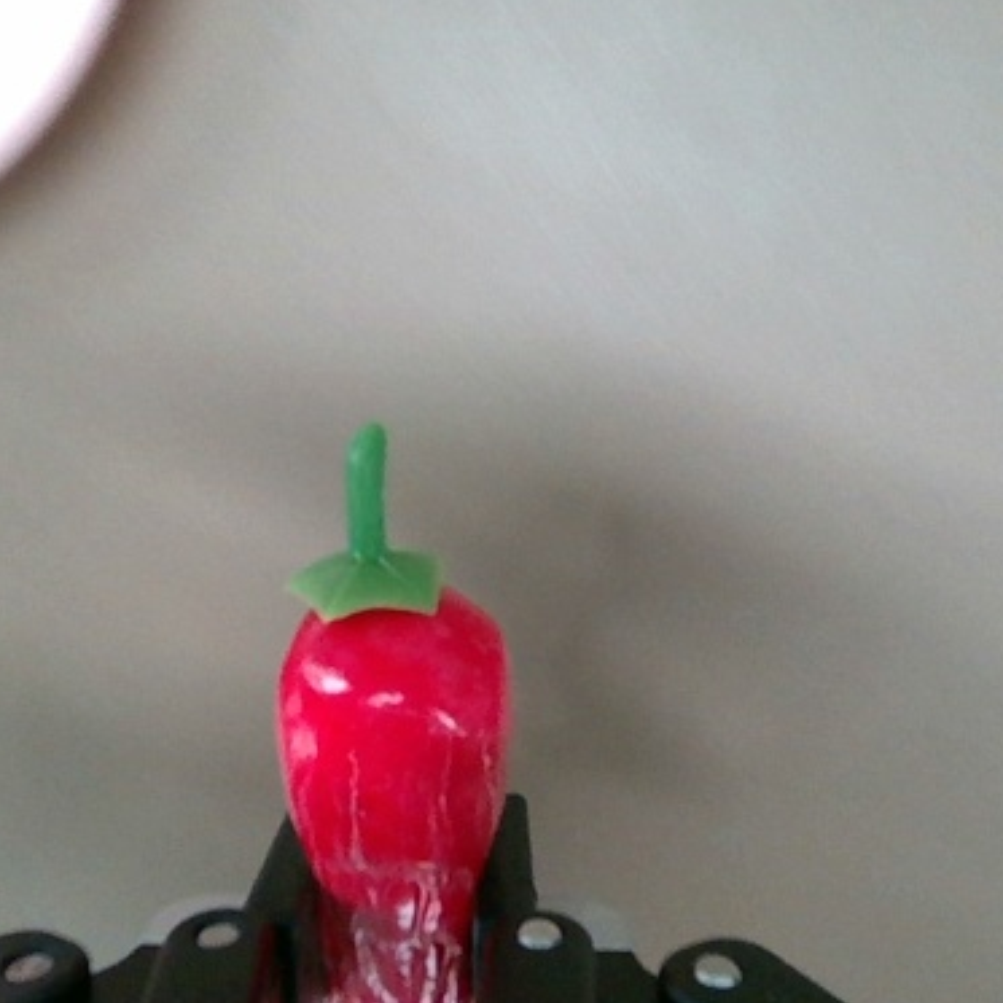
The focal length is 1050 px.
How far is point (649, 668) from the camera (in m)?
0.247
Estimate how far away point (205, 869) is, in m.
0.271
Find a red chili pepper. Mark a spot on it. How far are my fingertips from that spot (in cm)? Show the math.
Where the fingertips would meet: at (405, 854), depth ≈ 16.4 cm
Red chili pepper: at (393, 692), depth ≈ 12.2 cm
Forward = object depth − fingertip depth = 12.2 − 16.4 = -4.2 cm
Right of the fingertips ≈ 0.1 cm
Down from the fingertips ≈ -3.5 cm
Straight-line distance = √(forward² + right² + down²) = √((-4.2)² + 0.1² + (-3.5)²) = 5.5 cm
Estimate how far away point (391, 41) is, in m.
0.230
